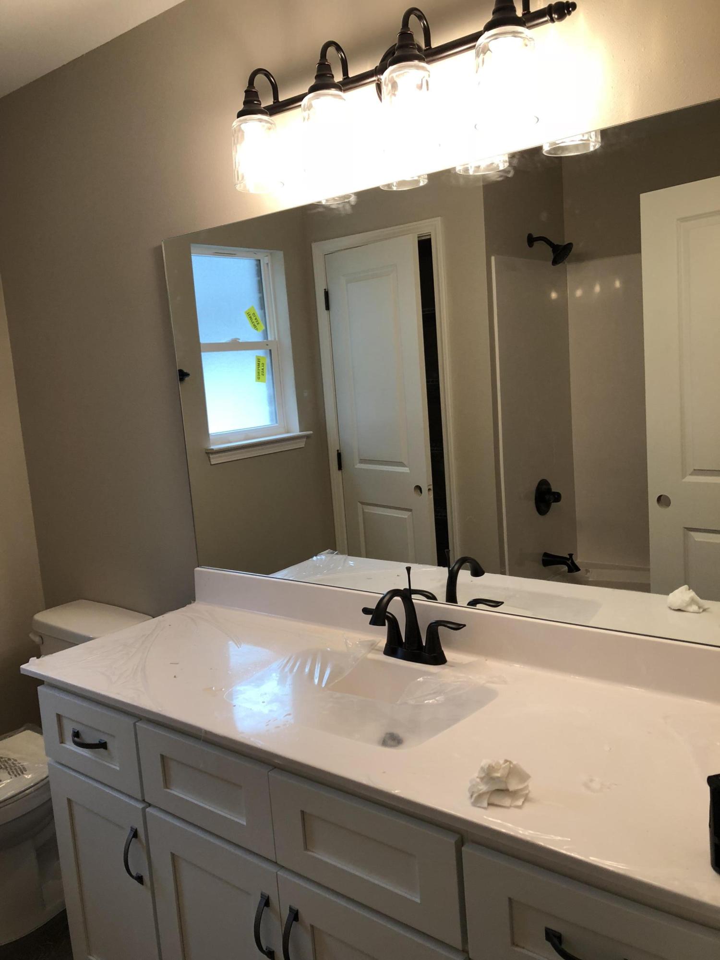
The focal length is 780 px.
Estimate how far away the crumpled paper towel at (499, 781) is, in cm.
112.8
